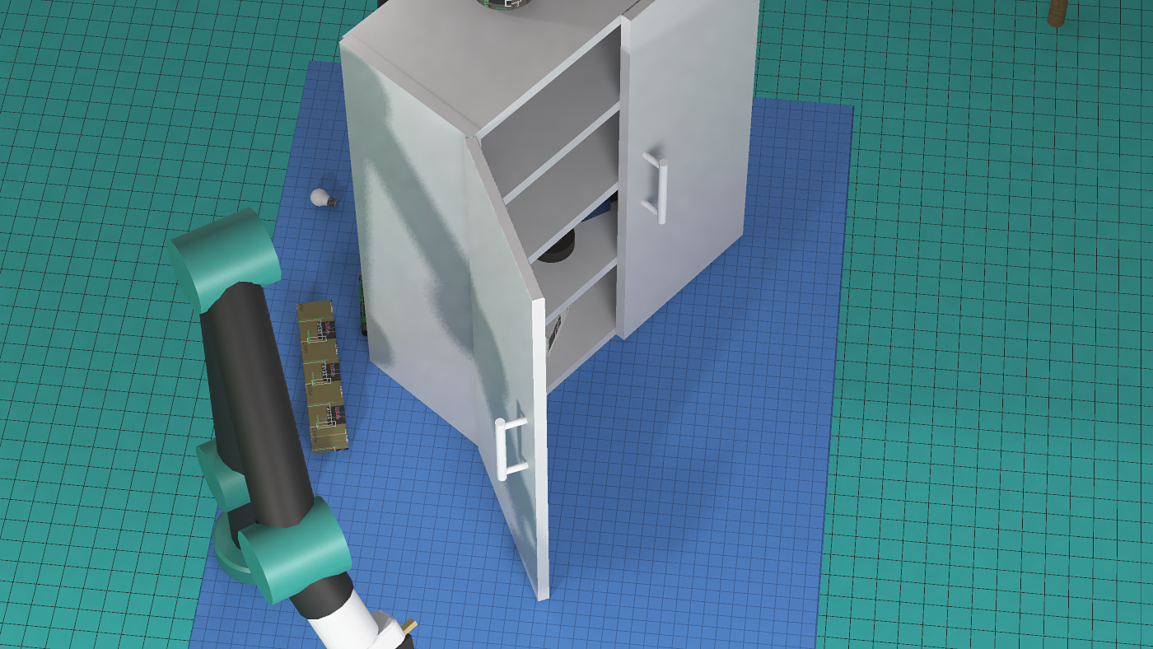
**Question:** Can you tell how far the bulb near <323, 198> is from the camera (metres)? Leave out the unit.
**Answer:** 3.96

**Question:** Distance of the box near <322, 376> from the lens (metres)? Leave out the unit.
**Answer:** 3.78

**Question:** At what distance from the camera does point <1116, 267> appear (metres)? Leave out the unit.
**Answer:** 4.77

**Question:** Is the distance from the camera to point <219, 82> smaller than the distance from the camera to point <536, 299>?
**Answer:** no

**Question:** At what distance from the camera does point <606, 289> appear (metres)? Leave out the unit.
**Answer:** 3.88

**Question:** Would point <1092, 21> be more than 10 meters from the camera in this shot?
**Answer:** no

**Question:** depth check: point <521, 338> vs point <345, 199>, which is farther
**Answer:** point <345, 199>

